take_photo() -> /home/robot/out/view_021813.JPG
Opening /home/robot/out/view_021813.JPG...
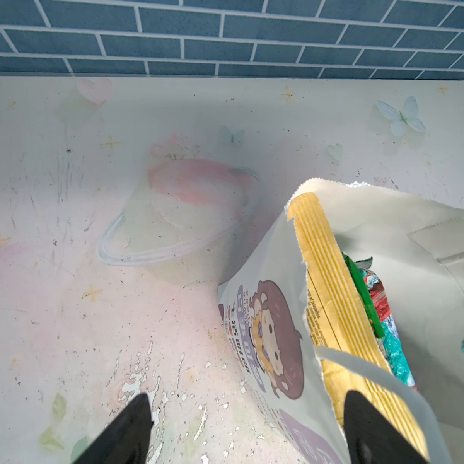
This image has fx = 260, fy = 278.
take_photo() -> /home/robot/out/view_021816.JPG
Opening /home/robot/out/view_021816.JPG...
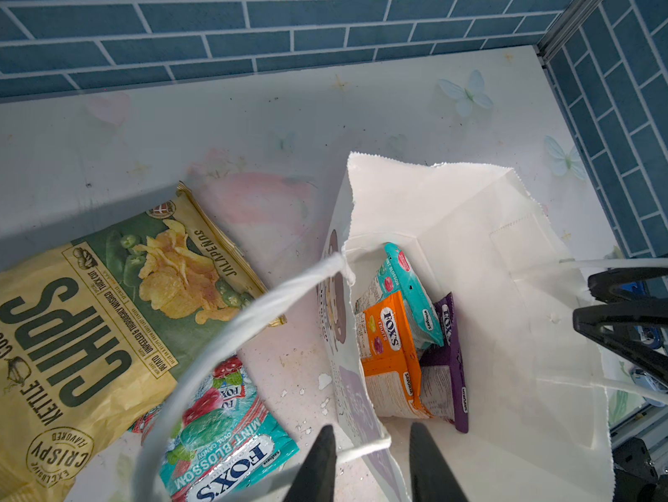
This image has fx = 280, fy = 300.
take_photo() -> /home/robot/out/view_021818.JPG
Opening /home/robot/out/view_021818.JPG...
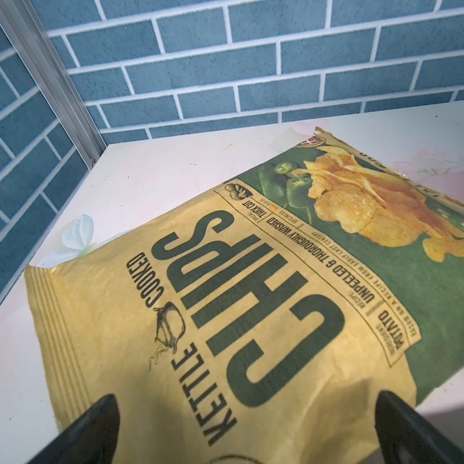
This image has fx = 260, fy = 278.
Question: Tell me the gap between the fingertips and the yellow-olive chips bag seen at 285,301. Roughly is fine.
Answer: ~2 inches.

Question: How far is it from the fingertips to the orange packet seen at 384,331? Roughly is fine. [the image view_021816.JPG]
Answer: ~8 inches.

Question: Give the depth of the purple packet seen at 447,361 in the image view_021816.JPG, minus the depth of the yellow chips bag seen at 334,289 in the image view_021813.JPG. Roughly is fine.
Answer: 5 inches.

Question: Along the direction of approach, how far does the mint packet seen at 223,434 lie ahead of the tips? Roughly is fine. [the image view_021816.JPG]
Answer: ~6 inches.

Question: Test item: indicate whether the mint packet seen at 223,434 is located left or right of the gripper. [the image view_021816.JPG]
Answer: Left.

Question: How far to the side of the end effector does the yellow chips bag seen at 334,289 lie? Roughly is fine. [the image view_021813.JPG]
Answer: Right: 2 inches.

